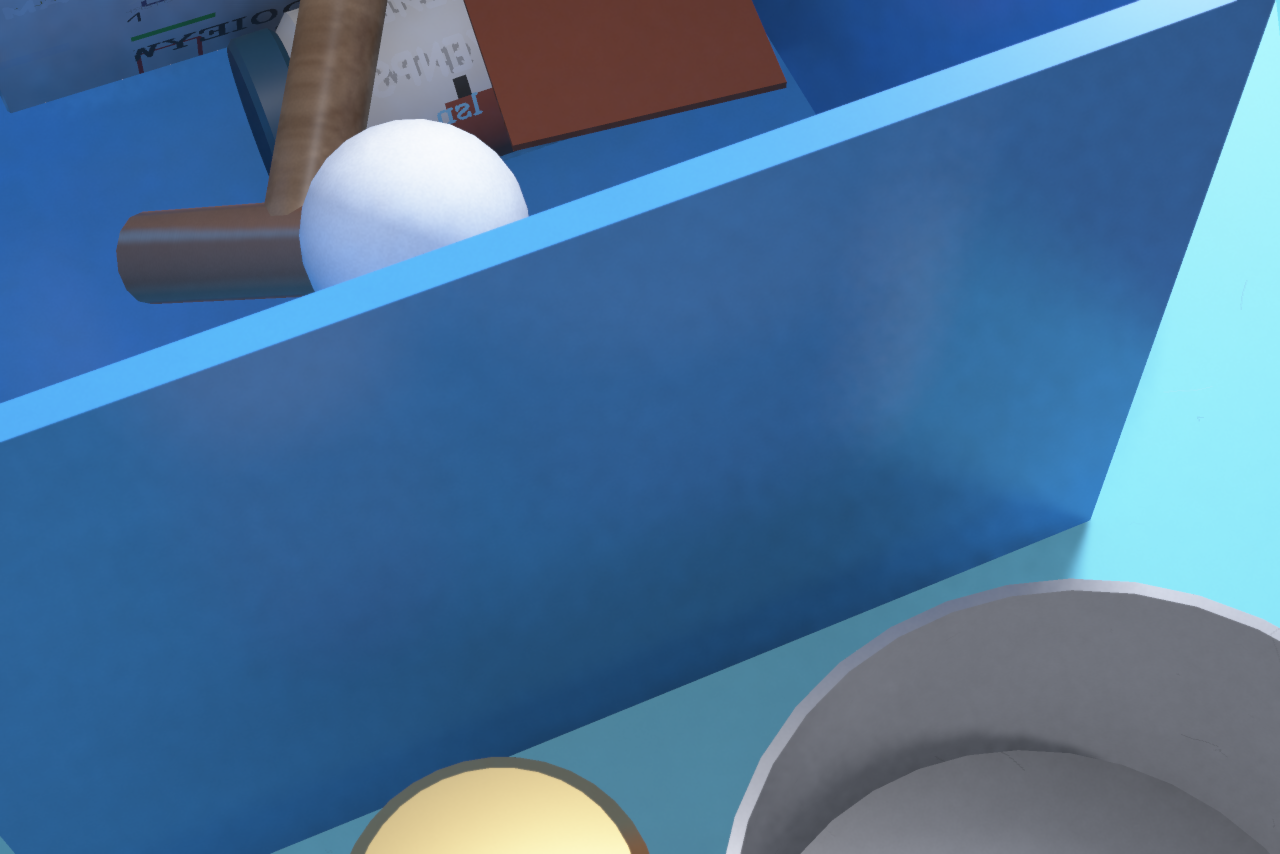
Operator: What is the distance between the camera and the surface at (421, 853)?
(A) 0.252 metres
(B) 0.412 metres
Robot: (B) 0.412 metres
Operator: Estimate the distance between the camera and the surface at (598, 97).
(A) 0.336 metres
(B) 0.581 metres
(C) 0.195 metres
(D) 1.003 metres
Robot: (B) 0.581 metres
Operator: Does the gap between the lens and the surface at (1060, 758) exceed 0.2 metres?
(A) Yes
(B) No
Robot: (A) Yes
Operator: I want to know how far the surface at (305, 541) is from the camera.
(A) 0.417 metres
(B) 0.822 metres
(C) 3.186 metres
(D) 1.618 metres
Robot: (A) 0.417 metres
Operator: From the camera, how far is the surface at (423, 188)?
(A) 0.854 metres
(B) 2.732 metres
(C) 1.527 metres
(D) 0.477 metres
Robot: (D) 0.477 metres
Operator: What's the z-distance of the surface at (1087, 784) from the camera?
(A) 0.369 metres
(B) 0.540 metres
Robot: (B) 0.540 metres
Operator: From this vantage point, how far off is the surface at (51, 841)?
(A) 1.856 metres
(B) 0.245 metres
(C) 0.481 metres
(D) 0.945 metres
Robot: (C) 0.481 metres
